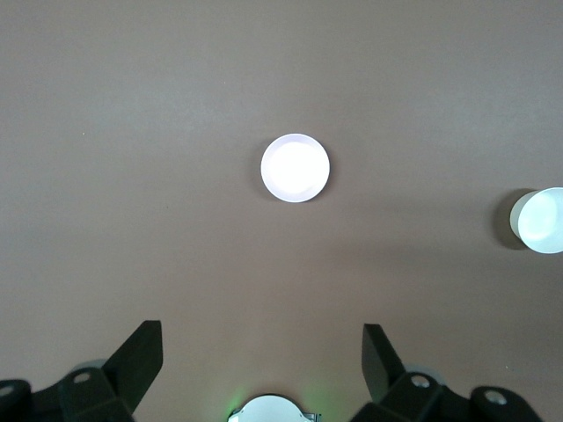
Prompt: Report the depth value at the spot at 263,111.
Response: 62.4 cm

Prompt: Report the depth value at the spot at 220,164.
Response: 64.4 cm

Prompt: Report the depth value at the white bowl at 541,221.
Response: 61.5 cm

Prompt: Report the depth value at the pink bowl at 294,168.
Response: 63.7 cm

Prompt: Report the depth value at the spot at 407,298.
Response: 67.5 cm

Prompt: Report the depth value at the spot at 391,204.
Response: 64.5 cm

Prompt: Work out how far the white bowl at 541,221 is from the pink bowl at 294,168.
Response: 46.1 cm

